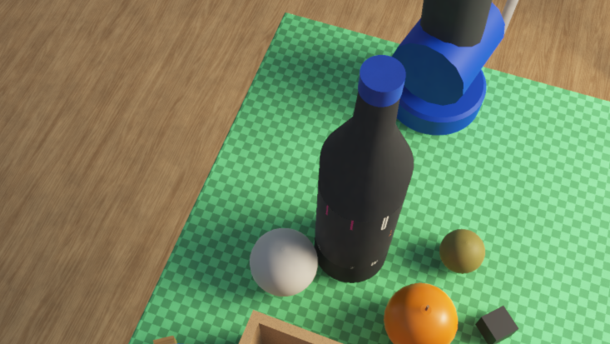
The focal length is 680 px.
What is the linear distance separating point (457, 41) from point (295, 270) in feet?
0.893

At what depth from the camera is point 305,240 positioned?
65.1 centimetres

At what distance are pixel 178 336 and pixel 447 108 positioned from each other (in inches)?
14.73

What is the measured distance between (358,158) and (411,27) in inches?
59.68

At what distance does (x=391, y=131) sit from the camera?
0.486m

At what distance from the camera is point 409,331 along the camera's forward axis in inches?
23.99

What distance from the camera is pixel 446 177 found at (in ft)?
2.454

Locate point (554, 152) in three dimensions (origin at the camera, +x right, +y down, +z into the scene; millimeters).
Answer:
(282, -22, 765)

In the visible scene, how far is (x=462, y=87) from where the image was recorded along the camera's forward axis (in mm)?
680

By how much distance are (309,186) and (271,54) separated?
7.32 inches

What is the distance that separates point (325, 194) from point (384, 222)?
57mm

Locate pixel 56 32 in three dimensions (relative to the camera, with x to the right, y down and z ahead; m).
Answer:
(-0.704, -0.395, 1.916)

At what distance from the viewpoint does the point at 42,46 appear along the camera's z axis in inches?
74.48

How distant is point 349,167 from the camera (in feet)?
1.673

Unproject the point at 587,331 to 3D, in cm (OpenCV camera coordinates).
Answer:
(27.9, 15.7, 66.8)

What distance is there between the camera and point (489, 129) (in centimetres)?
77.9

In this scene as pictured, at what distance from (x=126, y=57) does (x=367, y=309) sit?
140.0 centimetres

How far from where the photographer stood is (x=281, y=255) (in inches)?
24.86
